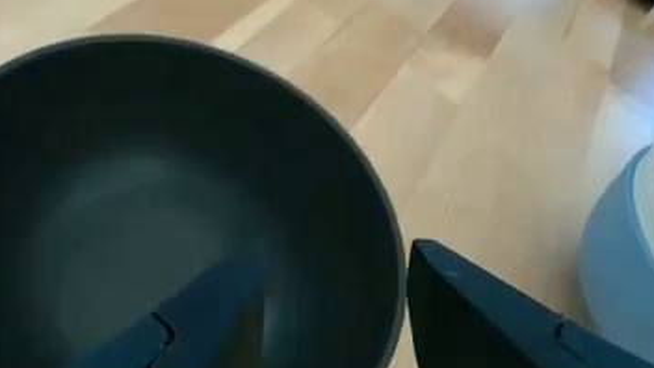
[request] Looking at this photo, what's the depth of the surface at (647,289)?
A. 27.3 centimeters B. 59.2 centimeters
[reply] A
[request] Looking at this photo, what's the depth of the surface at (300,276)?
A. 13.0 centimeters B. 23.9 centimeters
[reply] B
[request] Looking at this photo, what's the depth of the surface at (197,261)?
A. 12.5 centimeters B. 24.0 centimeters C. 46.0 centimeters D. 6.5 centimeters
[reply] B
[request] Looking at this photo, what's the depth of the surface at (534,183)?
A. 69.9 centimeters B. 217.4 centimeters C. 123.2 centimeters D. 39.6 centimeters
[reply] D
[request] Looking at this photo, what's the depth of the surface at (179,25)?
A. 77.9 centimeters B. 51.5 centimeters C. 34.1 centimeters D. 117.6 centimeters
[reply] C
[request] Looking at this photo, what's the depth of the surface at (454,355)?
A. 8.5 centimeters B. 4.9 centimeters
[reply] A
